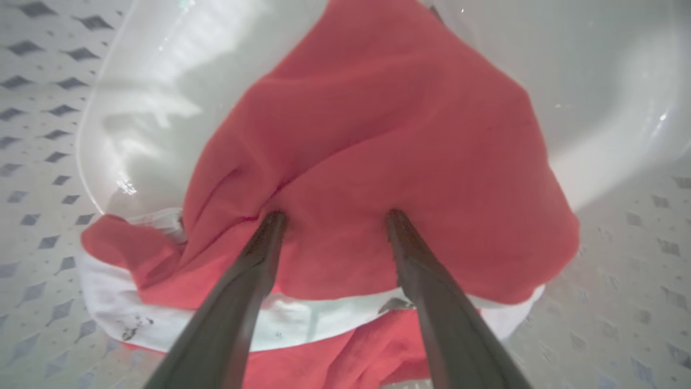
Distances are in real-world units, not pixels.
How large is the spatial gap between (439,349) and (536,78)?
109mm

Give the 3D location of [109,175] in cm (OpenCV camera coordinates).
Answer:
(-10.9, -0.5, 11.9)

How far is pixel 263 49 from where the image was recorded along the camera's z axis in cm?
10.7

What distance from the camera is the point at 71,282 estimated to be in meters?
0.118

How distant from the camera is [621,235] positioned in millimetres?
122

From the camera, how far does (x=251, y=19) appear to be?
0.318 ft

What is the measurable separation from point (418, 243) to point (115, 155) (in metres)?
0.133

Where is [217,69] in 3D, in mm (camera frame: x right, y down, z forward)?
(-52, -48, 108)

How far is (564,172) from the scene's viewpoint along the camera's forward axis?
0.409 ft

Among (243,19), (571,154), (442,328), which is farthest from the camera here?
(571,154)

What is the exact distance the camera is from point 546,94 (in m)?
0.108

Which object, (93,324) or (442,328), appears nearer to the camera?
(442,328)

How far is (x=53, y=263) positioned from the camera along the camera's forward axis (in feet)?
0.366

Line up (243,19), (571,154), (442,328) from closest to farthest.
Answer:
(442,328) < (243,19) < (571,154)

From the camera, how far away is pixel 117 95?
0.309 ft

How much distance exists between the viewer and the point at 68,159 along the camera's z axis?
97 millimetres

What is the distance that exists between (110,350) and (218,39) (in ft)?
0.511

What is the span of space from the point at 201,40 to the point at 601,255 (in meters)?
0.202

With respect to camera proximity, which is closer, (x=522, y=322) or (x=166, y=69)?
(x=166, y=69)

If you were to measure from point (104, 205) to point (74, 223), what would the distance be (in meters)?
0.014

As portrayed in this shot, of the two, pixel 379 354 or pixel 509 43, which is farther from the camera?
pixel 379 354

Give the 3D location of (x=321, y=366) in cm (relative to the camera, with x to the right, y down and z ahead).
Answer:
(-1.3, 9.8, 14.2)

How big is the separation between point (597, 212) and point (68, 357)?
0.264 metres
